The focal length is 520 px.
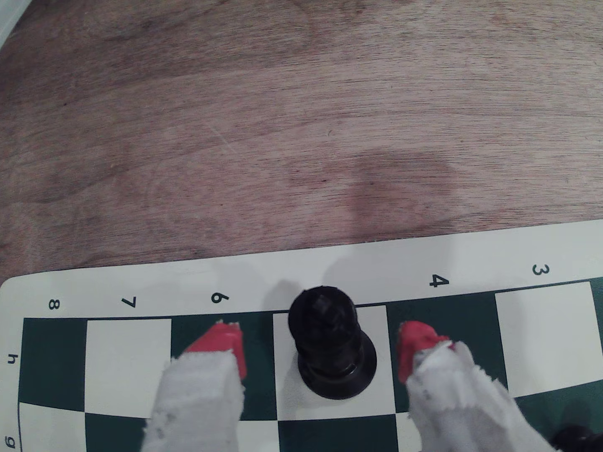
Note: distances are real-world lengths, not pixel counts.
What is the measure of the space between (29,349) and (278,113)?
147 millimetres

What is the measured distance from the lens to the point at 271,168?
7.86 inches

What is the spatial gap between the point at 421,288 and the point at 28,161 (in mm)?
199

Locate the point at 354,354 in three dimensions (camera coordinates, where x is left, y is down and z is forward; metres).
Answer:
(-0.013, 0.033, 0.130)

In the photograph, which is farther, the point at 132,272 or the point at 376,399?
the point at 132,272

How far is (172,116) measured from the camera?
221mm

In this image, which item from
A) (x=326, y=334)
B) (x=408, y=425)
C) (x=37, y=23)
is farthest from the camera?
(x=37, y=23)

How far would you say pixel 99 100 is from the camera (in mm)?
236

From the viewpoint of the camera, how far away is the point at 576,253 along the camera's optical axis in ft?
0.54

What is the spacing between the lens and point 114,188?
0.680 feet

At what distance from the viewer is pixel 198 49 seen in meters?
0.24

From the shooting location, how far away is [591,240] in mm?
166

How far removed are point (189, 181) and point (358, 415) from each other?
0.11 meters

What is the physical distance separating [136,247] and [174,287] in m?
0.03

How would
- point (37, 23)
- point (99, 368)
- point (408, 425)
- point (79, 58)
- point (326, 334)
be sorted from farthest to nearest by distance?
point (37, 23), point (79, 58), point (99, 368), point (408, 425), point (326, 334)

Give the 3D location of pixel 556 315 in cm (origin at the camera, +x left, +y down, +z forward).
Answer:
(-8.6, 3.1, 15.6)

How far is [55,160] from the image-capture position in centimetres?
22.2

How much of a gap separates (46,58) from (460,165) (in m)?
0.25

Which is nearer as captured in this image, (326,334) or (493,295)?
(326,334)

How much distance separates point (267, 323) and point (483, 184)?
9.4 cm

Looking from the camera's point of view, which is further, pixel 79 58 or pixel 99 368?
pixel 79 58

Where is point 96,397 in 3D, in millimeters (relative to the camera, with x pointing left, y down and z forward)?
(77, 62, 165)

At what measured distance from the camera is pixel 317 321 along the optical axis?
112mm
